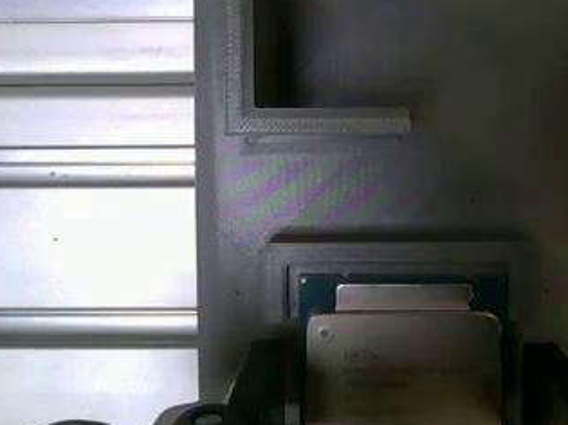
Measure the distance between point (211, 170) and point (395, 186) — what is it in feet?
0.137

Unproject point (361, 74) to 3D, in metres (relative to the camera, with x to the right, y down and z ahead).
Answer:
(0.018, -0.031, 0.158)

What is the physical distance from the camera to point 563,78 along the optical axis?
0.153 meters

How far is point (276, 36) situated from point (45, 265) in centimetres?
7.9

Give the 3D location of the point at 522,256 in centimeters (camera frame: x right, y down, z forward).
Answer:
(5.1, 0.9, 14.9)

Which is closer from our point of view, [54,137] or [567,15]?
[567,15]

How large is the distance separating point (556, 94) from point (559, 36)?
13mm

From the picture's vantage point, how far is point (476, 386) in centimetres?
14.8

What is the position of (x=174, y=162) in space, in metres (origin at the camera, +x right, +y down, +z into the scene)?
(-0.026, -0.012, 0.172)

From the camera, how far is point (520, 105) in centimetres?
15.5

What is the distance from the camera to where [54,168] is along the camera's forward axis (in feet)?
0.579

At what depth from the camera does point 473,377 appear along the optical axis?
0.148 m

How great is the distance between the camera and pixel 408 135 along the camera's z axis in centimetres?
15.9

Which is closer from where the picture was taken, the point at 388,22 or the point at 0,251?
the point at 388,22

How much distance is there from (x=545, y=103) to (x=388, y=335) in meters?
0.062

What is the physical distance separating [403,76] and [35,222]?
94mm

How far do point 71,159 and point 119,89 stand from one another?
0.021 meters

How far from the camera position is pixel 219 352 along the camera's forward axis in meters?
0.168

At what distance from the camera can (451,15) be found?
0.154m

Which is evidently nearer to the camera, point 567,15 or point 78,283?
point 567,15

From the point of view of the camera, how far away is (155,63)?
168 mm
